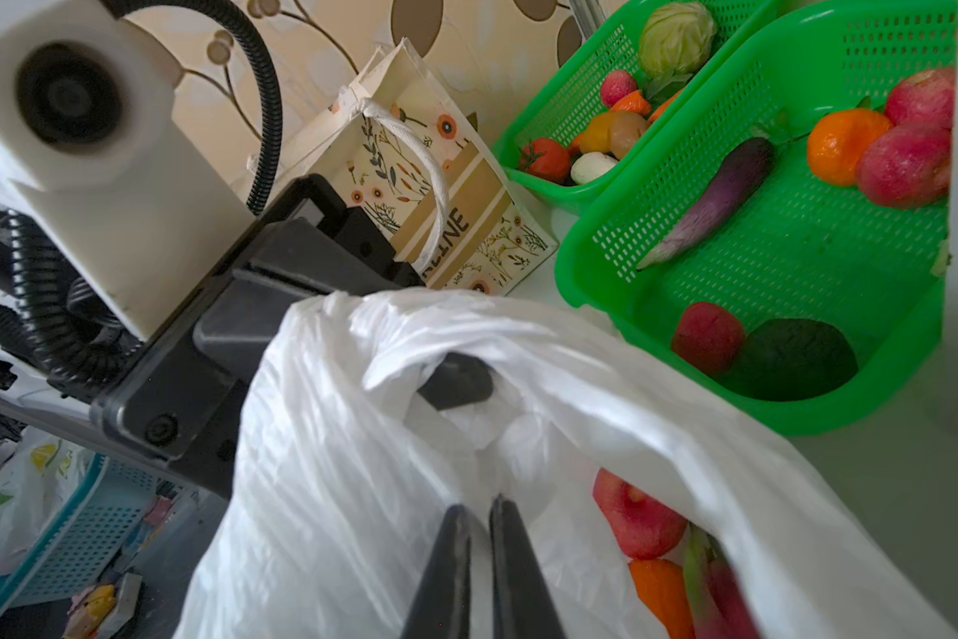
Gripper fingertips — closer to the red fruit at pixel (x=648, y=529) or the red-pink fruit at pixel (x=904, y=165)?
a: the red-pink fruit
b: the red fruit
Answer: b
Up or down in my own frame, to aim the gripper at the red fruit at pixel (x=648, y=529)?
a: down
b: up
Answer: a
